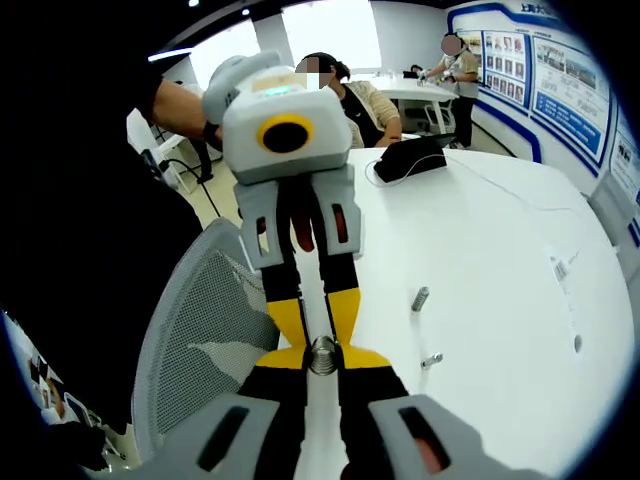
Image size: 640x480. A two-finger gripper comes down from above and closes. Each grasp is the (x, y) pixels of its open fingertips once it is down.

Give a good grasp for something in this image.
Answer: [[408, 303], [430, 298]]

